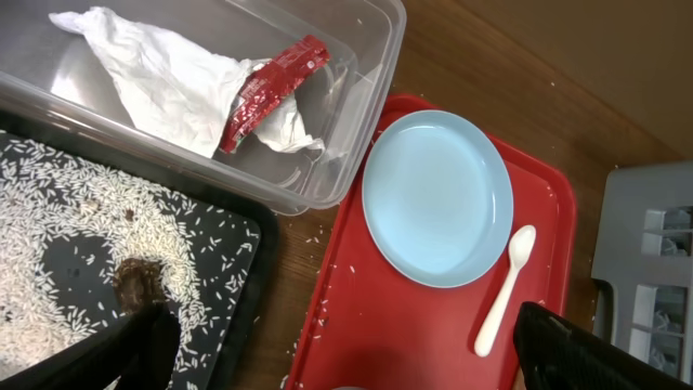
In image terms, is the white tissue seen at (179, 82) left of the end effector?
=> Yes
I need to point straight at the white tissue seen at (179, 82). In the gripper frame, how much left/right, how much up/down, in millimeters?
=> 141 to the left / 29 up
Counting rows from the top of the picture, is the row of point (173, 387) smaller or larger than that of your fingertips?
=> Larger
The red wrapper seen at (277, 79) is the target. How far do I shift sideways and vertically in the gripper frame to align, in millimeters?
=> 59 to the left / 30 up
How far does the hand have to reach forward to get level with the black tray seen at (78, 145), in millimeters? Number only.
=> 192
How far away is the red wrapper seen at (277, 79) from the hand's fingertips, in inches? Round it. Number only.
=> 10
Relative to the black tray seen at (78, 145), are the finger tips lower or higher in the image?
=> Lower
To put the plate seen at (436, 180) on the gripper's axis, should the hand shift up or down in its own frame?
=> down
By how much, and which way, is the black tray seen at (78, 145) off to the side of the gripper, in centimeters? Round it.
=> 21 to the left
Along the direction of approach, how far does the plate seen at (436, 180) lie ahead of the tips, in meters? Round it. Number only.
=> 0.28
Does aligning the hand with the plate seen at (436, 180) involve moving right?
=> Yes
